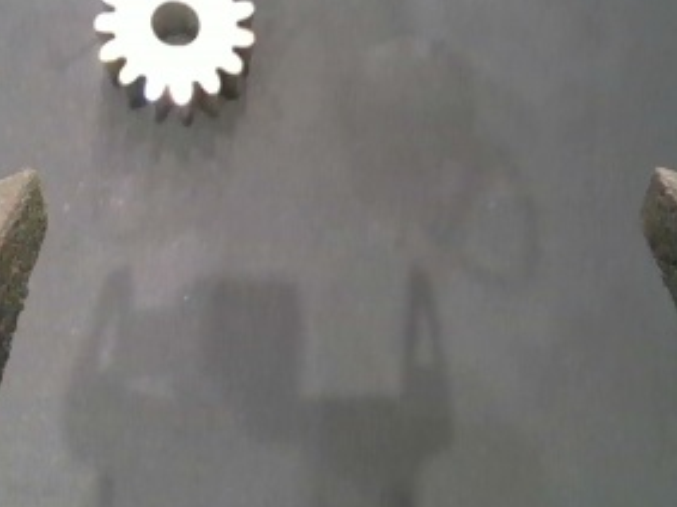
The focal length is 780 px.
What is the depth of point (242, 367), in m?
0.27
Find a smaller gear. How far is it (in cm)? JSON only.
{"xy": [178, 34], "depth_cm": 27.0}
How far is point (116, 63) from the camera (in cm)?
24.7
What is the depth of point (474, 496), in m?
0.27
